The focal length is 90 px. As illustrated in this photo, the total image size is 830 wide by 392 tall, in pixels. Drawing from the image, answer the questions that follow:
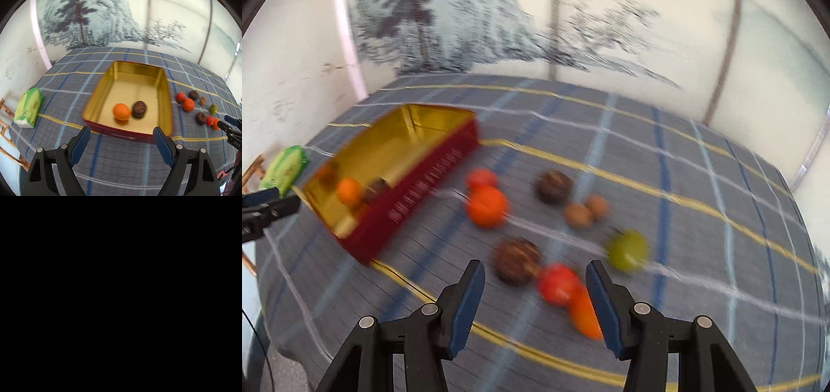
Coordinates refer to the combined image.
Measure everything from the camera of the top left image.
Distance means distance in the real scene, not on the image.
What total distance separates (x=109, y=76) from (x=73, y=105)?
0.14 metres

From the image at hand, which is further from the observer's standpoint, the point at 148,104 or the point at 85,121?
the point at 148,104

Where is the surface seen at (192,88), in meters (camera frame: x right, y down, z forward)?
(0.289, -0.056, 0.295)

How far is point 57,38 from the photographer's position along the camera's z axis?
0.54 meters

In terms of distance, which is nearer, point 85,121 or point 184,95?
point 85,121

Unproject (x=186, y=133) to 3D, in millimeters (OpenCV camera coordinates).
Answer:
(169, 80, 187)

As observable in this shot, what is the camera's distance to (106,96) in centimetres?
26.1

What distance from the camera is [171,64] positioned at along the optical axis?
406mm

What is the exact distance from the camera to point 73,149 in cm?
6.4

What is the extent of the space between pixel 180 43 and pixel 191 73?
332 mm

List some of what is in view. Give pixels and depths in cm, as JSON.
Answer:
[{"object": "table", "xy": [115, 163], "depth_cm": 15.5}, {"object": "dark brown fruit", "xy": [139, 107], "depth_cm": 21.2}]

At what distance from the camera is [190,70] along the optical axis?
1.273 feet

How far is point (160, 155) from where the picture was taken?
0.16 meters

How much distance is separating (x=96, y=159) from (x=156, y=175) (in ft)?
0.41

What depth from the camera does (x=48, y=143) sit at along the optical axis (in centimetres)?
16.4

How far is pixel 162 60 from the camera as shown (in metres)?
0.42

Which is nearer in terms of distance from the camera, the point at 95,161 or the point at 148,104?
the point at 95,161

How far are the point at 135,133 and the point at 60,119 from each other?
0.20m
